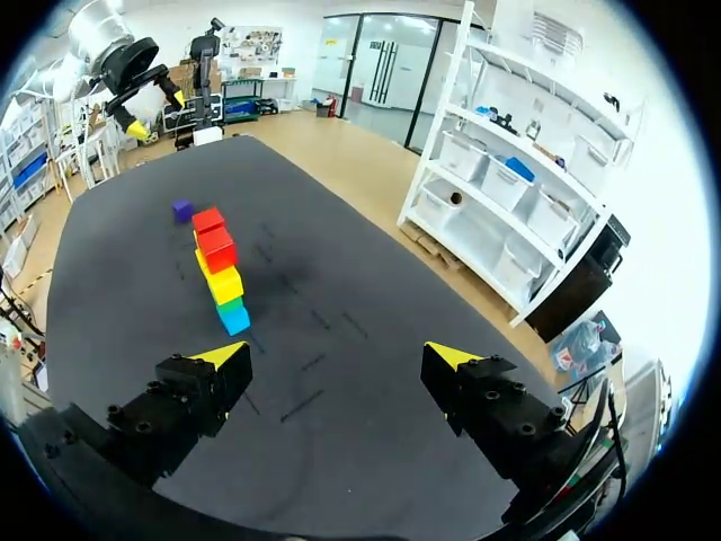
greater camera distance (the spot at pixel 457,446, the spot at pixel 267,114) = the spot at pixel 267,114
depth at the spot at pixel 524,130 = 1.080 m
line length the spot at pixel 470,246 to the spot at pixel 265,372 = 1.563 m
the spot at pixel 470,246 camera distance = 1.464 m
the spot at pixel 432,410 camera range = 0.233 m
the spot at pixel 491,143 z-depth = 1.289 m
